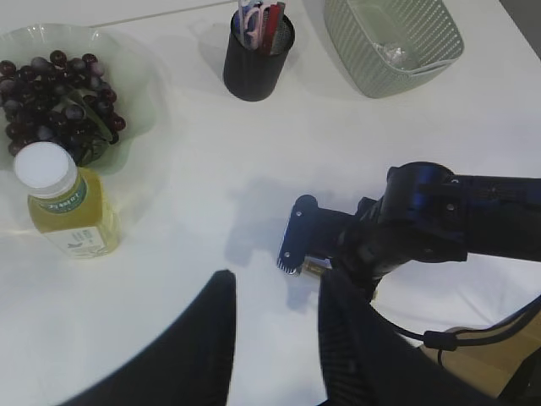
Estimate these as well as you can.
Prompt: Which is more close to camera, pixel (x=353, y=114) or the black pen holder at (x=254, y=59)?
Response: black pen holder at (x=254, y=59)

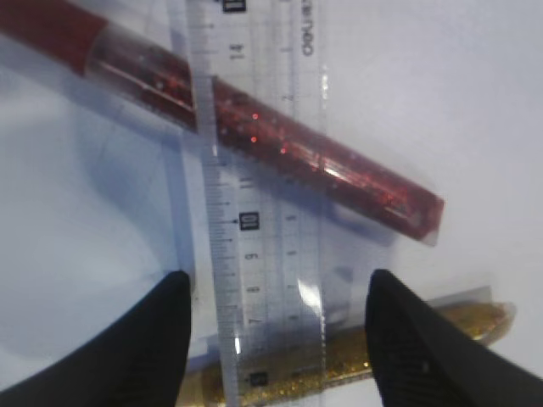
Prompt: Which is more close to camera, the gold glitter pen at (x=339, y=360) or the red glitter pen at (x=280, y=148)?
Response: red glitter pen

